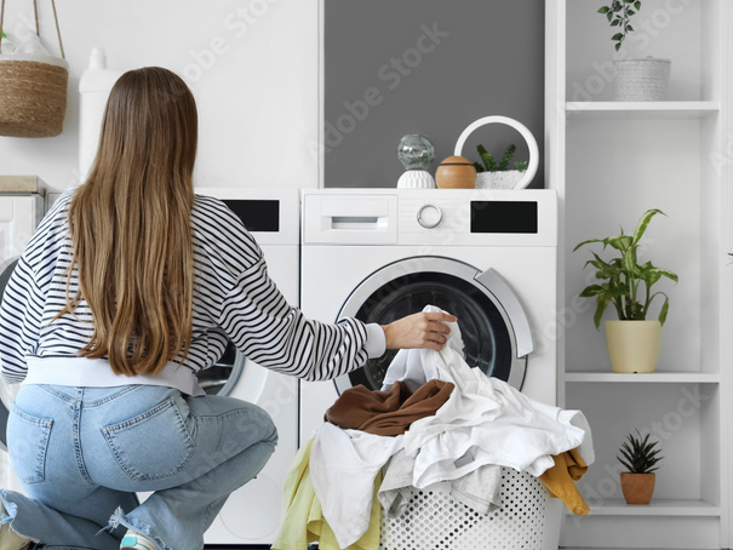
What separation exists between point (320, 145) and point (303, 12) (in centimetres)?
42

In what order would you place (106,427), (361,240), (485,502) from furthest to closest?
(361,240), (485,502), (106,427)

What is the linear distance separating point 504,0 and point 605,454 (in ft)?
4.49

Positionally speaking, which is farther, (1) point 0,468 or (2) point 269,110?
(2) point 269,110

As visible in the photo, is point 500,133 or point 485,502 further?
point 500,133

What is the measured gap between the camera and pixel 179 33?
321 cm

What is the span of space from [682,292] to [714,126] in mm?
492

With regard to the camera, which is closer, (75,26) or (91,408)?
(91,408)

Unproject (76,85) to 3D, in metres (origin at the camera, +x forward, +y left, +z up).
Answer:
(3.17, 0.88, 0.58)

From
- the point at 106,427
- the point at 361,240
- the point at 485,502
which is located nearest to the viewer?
the point at 106,427

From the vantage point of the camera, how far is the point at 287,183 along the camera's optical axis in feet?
10.6

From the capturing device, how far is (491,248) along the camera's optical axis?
2.74 m

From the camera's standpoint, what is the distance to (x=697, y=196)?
10.6ft

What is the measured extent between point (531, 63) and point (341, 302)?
3.30 ft

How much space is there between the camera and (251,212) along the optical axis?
2718 millimetres

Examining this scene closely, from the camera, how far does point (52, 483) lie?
6.31 ft

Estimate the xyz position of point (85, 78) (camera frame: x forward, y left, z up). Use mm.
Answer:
(2986, 805, 565)

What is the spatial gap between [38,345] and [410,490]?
0.85 metres

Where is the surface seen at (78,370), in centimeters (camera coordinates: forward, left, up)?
(186, 52, -17)

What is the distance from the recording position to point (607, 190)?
3.22 metres

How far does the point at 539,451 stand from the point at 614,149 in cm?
131

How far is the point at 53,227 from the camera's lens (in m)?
1.92

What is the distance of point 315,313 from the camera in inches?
106
